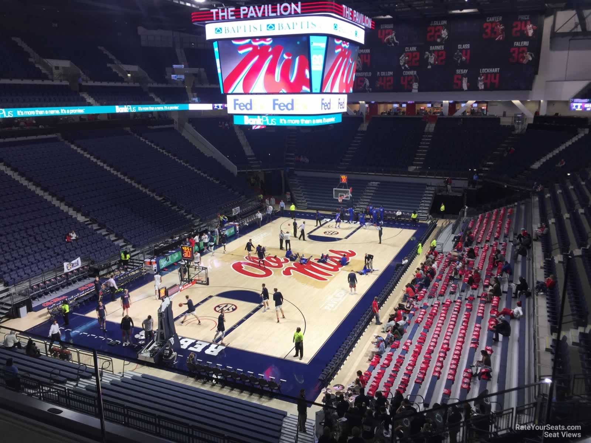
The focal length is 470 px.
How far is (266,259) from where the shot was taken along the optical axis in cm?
2531

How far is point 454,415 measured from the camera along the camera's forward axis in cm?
835

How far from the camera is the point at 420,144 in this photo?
39.4m

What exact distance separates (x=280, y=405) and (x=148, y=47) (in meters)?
36.0

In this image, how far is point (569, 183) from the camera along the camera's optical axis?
24891mm

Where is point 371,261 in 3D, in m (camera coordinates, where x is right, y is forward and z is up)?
(3.73, 23.45, -2.00)

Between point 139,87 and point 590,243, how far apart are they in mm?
32407

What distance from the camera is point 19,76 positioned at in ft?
93.7

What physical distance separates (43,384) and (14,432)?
2011mm

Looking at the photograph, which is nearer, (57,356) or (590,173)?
(57,356)

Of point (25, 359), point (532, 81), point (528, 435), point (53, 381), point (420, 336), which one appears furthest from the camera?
point (532, 81)

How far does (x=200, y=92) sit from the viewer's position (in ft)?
135

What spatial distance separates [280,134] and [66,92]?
1910 centimetres

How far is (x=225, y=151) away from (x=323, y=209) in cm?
998

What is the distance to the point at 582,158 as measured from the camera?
26.9m

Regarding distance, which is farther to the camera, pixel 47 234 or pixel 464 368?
pixel 47 234

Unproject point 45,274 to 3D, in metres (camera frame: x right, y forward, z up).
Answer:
(-10.56, 20.09, -2.23)

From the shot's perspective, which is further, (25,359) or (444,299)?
(444,299)

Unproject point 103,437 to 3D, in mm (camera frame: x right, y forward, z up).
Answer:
(-2234, 5539, -2523)

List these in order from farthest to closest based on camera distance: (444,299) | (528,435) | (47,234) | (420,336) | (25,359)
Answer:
(47,234) → (444,299) → (420,336) → (25,359) → (528,435)

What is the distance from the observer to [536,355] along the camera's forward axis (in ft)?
39.3

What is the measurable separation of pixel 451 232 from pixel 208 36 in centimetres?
1800

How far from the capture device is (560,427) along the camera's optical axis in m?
6.55
